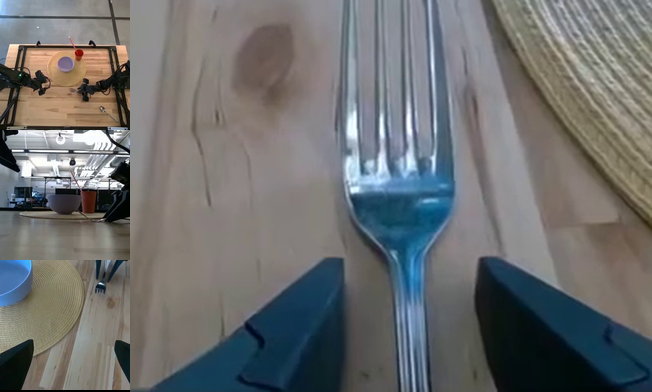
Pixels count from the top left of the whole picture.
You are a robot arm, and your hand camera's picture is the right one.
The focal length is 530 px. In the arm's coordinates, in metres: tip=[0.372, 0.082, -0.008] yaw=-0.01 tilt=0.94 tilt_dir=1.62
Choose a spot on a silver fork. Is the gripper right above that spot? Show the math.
Silver fork: at (401, 200)
Going straight down, the gripper lands at: (415, 278)
Offset right in the image ≈ -0.003 m
Offset up in the image ≈ 0.017 m
Image right, in the arm's axes = (cos(yaw), sin(yaw)) = (cos(-0.01), sin(-0.01)) = (1.000, -0.010)
Image up, in the arm's axes = (-sin(yaw), cos(yaw)) = (0.010, 1.000)
Move = offset right · image right + offset up · image up = -0.003 · (1.000, -0.010) + 0.017 · (0.010, 1.000) = (-0.003, 0.017) m
Goal = tip + move = (0.372, 0.082) + (-0.003, 0.017) = (0.369, 0.099) m
Distance to move = √((-0.003)² + 0.017²) = 0.017 m
Lined up (within 0.02 m)? 0.017 < 0.02, so yes
